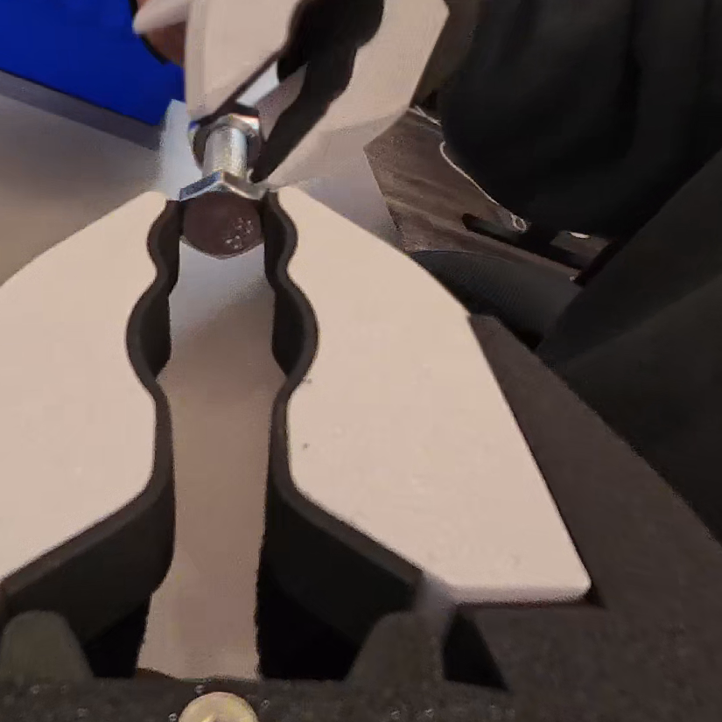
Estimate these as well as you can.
depth at the spot at (223, 270)	37 cm
proximity winner the spot at (657, 38) vs the spot at (424, 302)	the spot at (424, 302)
the spot at (405, 313) / the spot at (246, 164) distance	7 cm
